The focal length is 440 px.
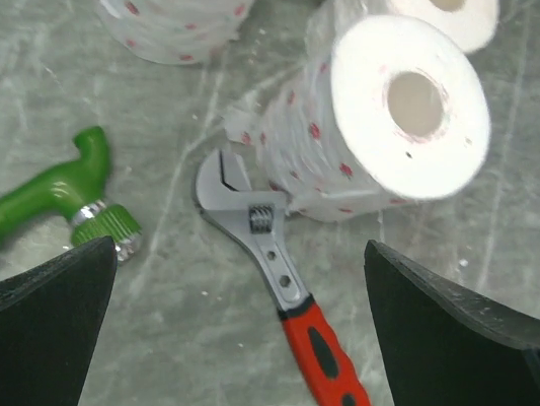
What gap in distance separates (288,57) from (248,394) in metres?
0.259

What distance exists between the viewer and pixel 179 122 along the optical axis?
1.029ft

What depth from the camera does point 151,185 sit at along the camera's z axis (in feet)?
0.981

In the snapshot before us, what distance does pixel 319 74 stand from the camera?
0.244m

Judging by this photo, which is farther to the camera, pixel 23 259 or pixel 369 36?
pixel 23 259

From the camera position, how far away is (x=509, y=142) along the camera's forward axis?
1.438 ft

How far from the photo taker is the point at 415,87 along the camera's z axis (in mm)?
253

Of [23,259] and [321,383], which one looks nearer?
[23,259]

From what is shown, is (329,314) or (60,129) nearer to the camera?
(60,129)

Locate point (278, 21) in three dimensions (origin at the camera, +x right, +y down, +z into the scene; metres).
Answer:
(0.006, -0.150, 0.359)

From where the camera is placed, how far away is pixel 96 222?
0.249 metres

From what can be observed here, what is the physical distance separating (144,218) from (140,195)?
0.053 feet

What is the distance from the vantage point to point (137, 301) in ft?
0.933

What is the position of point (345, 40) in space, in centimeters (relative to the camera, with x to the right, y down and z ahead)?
(4.1, -8.8, 23.6)

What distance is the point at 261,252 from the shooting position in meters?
0.311

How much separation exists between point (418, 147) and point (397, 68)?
0.152 feet

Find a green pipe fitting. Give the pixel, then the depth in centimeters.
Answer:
(46,199), 24.9 centimeters

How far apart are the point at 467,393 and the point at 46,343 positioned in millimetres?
89
